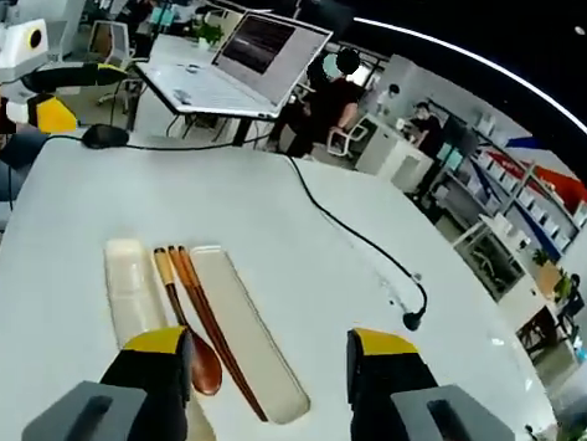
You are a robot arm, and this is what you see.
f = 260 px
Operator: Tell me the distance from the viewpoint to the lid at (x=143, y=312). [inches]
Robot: 9.0 in
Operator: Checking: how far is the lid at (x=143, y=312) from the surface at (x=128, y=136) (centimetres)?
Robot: 37.0 cm
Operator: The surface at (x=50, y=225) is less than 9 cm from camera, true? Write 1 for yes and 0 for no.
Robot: 0
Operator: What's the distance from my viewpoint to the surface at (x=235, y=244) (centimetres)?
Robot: 37.5 cm
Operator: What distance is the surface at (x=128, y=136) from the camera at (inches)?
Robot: 16.7 in
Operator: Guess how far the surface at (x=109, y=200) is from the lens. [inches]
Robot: 12.3 in
